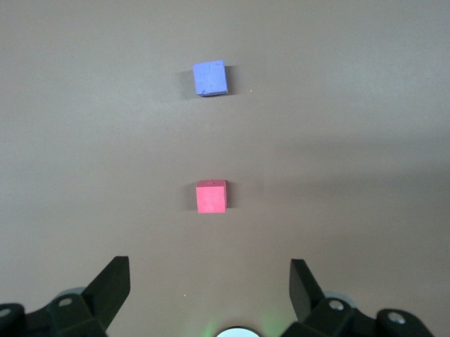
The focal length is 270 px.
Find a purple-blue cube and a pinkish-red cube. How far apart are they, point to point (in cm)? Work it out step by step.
Purple-blue cube: at (209, 78), depth ~ 53.1 cm
Pinkish-red cube: at (211, 196), depth ~ 57.7 cm
Offset across the image ~ 23.5 cm
Depth offset = 57.7 - 53.1 = 4.6 cm
Straight-line distance = sqrt(offset across the image**2 + depth offset**2) = sqrt(23.5**2 + 4.6**2) = 23.9 cm
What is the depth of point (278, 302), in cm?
69.0
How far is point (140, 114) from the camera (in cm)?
61.0
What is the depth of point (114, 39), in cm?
58.0
